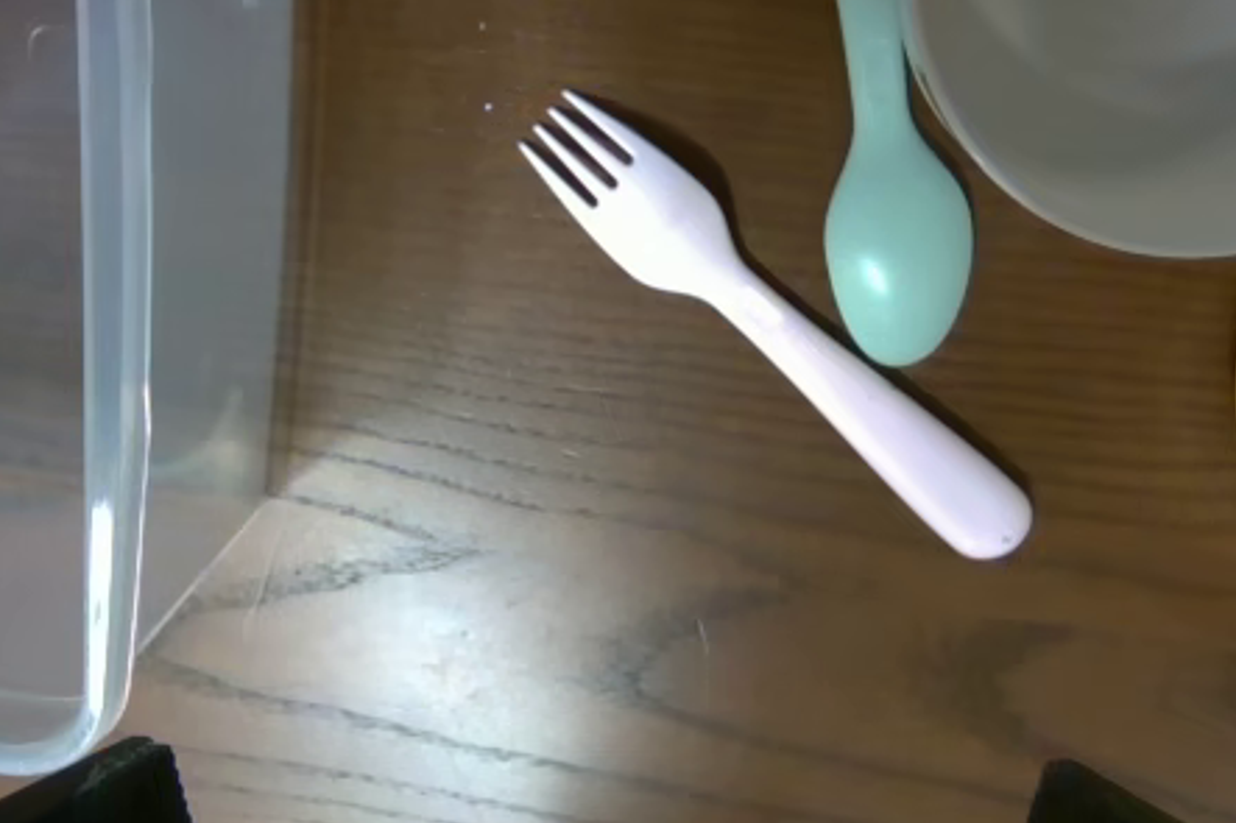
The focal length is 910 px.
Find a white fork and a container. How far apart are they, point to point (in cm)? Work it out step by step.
White fork: pixel (651, 219), depth ≈ 20.7 cm
Container: pixel (1, 160), depth ≈ 21.9 cm
Offset across the image ≈ 15.9 cm
Depth offset = 21.9 − 20.7 = 1.2 cm
Straight-line distance = √(offset across the image² + depth offset²) = √(15.9² + 1.2²) = 15.9 cm
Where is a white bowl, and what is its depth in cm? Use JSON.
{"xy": [1198, 124], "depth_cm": 20.1}
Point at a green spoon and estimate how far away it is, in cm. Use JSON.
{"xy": [899, 216], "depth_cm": 20.5}
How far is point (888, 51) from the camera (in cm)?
19.8
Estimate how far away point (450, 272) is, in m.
0.223
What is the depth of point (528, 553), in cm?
24.7
